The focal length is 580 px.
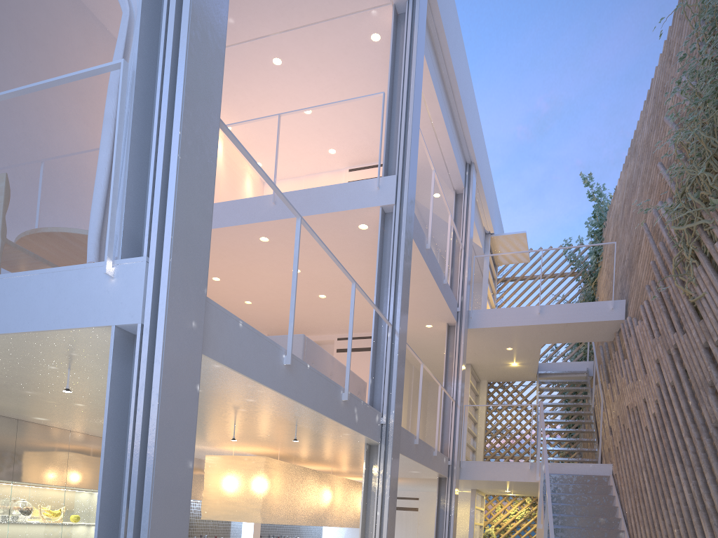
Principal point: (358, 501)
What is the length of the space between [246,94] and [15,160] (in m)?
1.78

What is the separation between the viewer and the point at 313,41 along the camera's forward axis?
3553mm

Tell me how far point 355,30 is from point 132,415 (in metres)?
3.38

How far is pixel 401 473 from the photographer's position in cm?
475

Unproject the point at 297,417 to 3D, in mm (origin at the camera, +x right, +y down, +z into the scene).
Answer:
(-265, -362, 2495)

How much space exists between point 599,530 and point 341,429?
2.17 meters

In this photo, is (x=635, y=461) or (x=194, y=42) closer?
(x=194, y=42)

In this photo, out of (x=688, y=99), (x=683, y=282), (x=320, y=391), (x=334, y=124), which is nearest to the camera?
(x=320, y=391)

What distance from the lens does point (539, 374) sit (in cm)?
641

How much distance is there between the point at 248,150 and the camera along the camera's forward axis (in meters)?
4.64

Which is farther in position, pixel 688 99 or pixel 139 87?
pixel 688 99

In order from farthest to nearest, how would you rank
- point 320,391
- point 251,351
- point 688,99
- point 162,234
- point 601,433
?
point 601,433 → point 688,99 → point 320,391 → point 251,351 → point 162,234

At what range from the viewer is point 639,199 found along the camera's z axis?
4.44 metres

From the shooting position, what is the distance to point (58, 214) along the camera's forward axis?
3287 mm

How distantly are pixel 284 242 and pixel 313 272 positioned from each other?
0.44 metres

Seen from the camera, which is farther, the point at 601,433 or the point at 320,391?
the point at 601,433

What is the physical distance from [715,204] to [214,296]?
3511 millimetres

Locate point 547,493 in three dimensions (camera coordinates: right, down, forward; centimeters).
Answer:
(114, -4, 347)

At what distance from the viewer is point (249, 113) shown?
13.9 ft

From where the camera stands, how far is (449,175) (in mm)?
4834

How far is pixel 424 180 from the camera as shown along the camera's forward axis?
4.89 metres

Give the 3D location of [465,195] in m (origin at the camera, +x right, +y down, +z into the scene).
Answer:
(0.91, -2.63, 4.96)

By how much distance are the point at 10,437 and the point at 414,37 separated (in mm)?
3110
